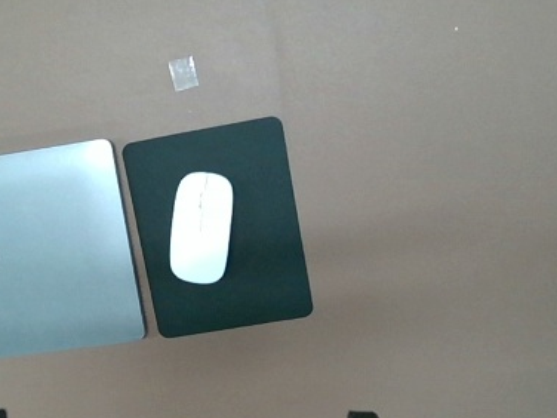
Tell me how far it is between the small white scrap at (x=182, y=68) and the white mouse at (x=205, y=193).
4.9 in.
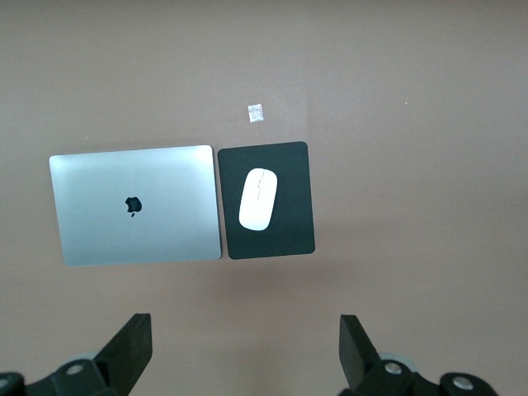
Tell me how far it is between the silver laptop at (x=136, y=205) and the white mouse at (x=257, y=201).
8.9 in.
